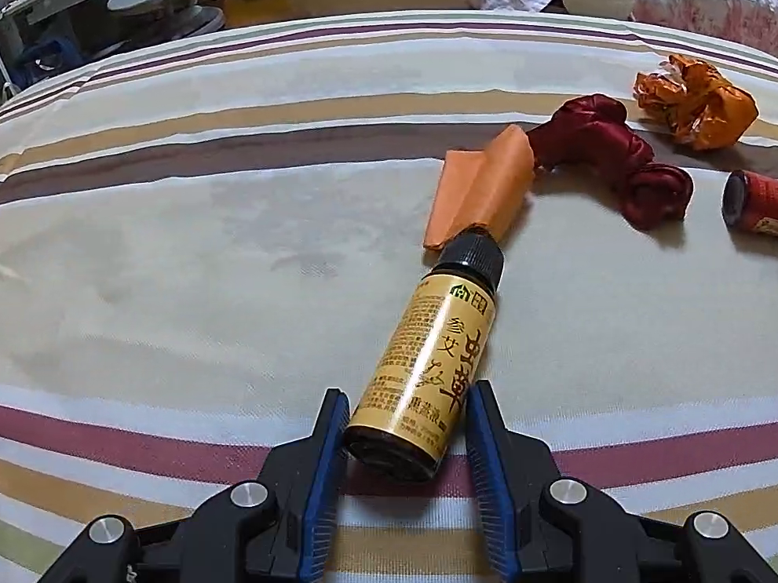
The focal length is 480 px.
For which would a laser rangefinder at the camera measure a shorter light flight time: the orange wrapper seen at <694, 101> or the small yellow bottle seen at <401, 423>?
The small yellow bottle.

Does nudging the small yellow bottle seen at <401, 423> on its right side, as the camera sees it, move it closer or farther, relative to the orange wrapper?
Farther.

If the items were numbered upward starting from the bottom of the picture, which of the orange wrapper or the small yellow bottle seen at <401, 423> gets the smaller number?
The small yellow bottle.

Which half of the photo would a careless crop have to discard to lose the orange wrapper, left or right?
Right.

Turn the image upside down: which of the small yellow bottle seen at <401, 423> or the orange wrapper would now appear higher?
The small yellow bottle.

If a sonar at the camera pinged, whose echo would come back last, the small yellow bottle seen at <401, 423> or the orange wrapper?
The orange wrapper.

